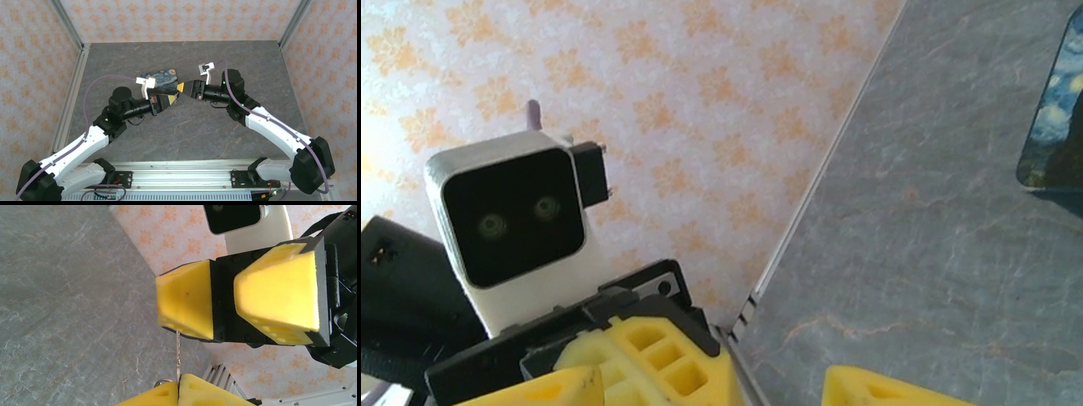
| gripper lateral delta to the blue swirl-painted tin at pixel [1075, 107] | Right 8.2 inches |
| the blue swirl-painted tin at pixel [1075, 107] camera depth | 11.4 inches |
